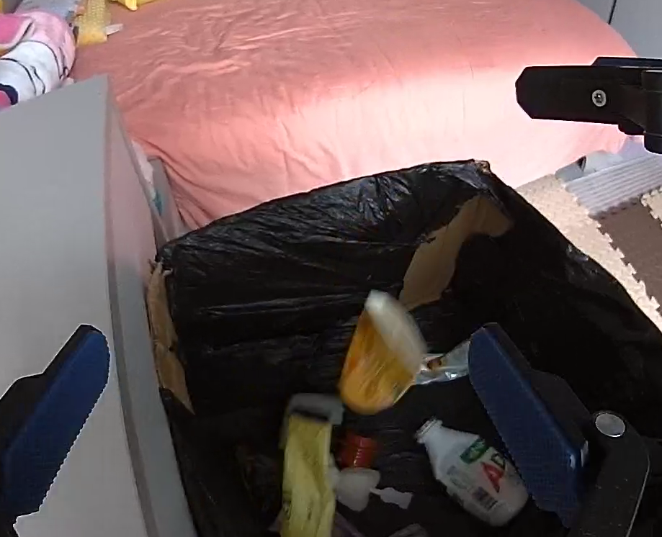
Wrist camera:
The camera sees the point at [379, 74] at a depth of 87cm.
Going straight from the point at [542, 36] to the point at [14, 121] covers 121cm.
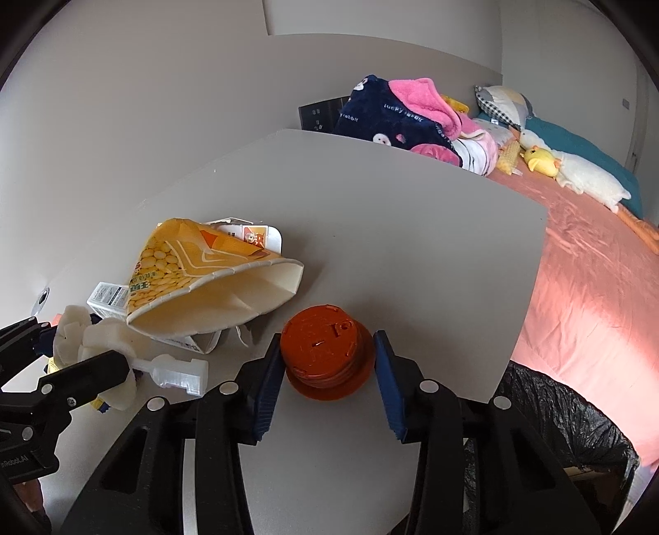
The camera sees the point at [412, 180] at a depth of 25cm.
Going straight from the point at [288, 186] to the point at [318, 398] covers 23cm.
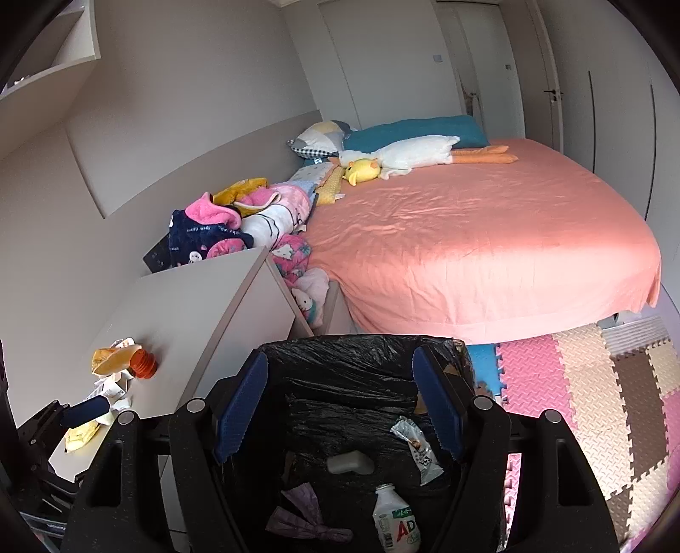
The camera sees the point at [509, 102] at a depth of 250cm.
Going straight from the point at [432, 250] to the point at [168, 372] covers 76cm.
